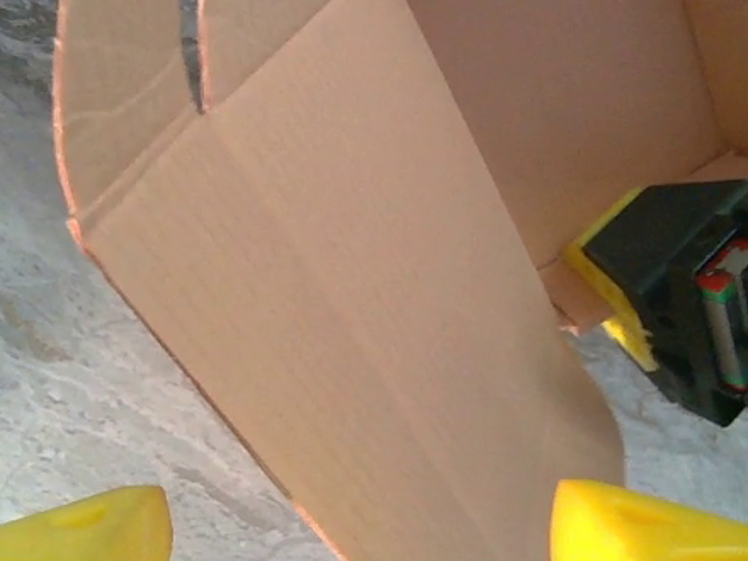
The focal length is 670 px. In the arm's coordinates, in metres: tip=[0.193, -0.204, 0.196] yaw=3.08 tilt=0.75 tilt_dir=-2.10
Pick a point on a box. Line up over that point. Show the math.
Box: pixel (473, 38)
Spot straight below the gripper: (172, 449)
Offset right in the image ≈ 0.084 m
Offset up in the image ≈ 0.145 m
Image right, in the arm's axes = (cos(yaw), sin(yaw)) = (cos(3.08), sin(3.08)) = (-0.998, 0.062)
Image up, in the arm's axes = (-sin(yaw), cos(yaw)) = (-0.062, -0.998)
Move = offset right · image right + offset up · image up = 0.084 · (-0.998, 0.062) + 0.145 · (-0.062, -0.998) = (-0.093, -0.140) m
Target = tip + move = (0.193, -0.204) + (-0.093, -0.140) = (0.100, -0.344) m
Distance to move = √((-0.093)² + (-0.140)²) = 0.168 m
Already lined up (within 0.02 m)? 0.168 ≥ 0.02, so no
